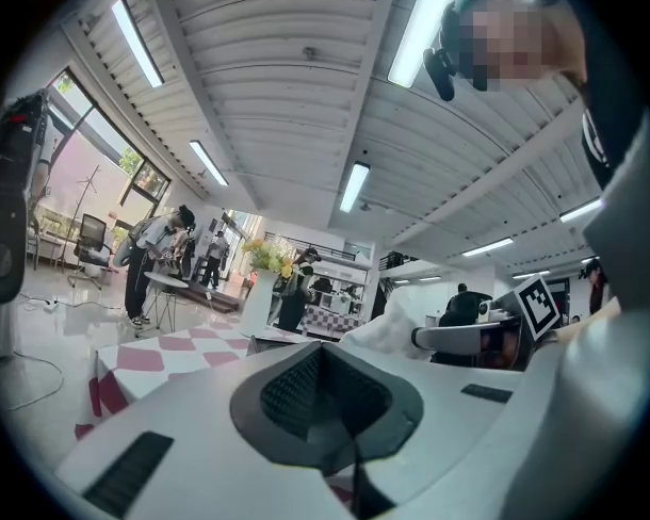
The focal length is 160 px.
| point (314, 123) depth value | 167 cm |
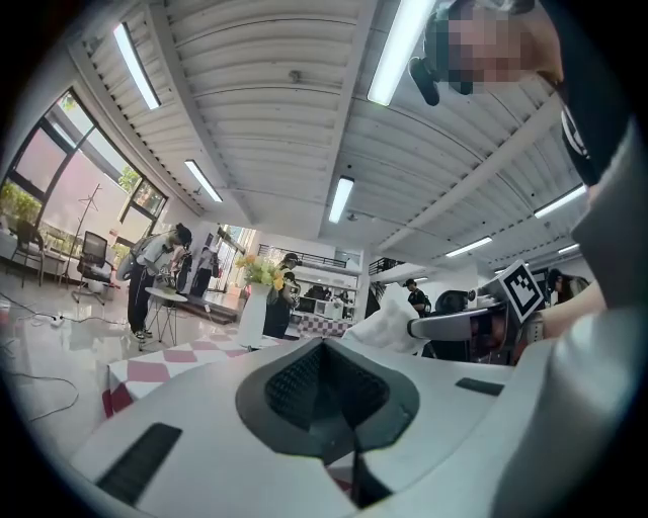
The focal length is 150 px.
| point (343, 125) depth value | 132 cm |
